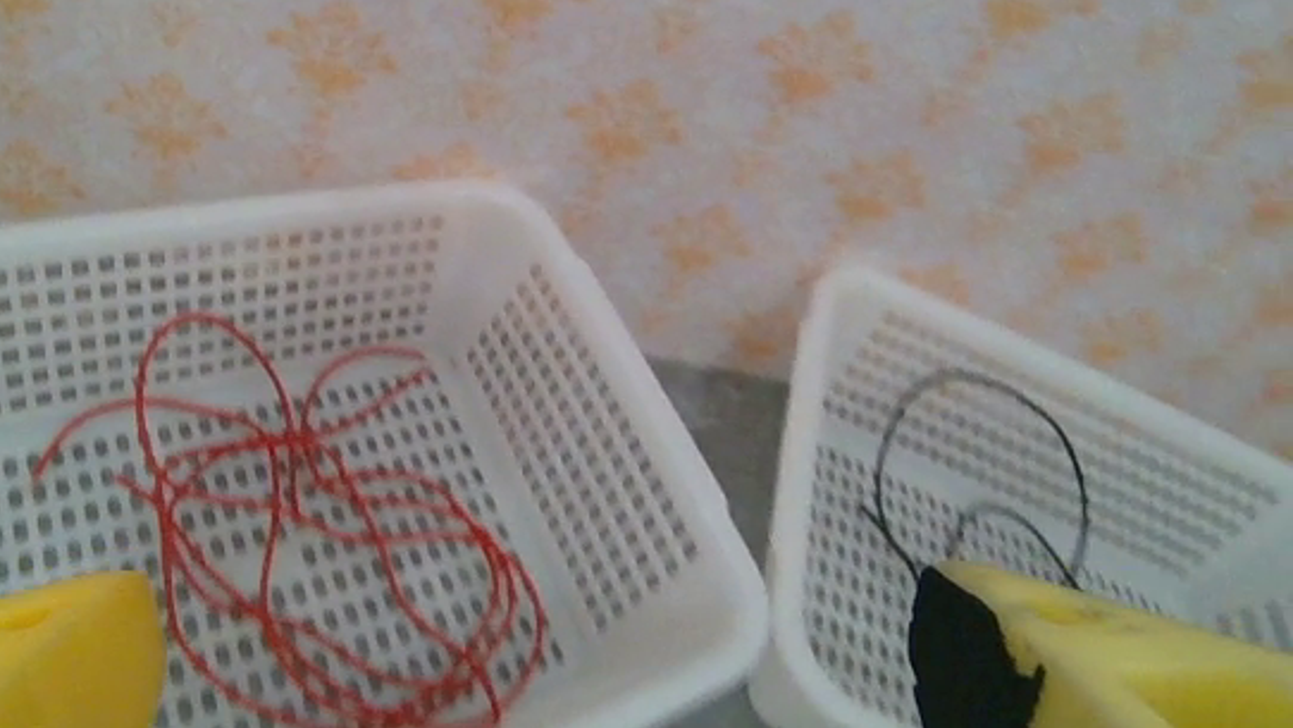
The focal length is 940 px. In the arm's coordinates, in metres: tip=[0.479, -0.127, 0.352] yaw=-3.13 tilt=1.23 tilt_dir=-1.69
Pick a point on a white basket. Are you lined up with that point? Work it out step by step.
White basket: pixel (709, 564)
Spot straight below the gripper: below the image
Error right in the image ≈ 0.161 m
Error up in the image ≈ 0.138 m
Image right, in the arm's axes = (cos(yaw), sin(yaw)) = (cos(-3.13), sin(-3.13)) = (-1.000, -0.012)
Image up, in the arm's axes = (-sin(yaw), cos(yaw)) = (0.012, -1.000)
Move = error right × image right + error up × image up = 0.161 × (-1.000, -0.012) + 0.138 × (0.012, -1.000) = (-0.159, -0.140) m
New position = tip + move = (0.479, -0.127) + (-0.159, -0.140) = (0.320, -0.267) m
Distance to move = √((-0.159)² + (-0.140)²) = 0.212 m
Lined up (within 0.02 m)? 0.212 ≥ 0.02, so no
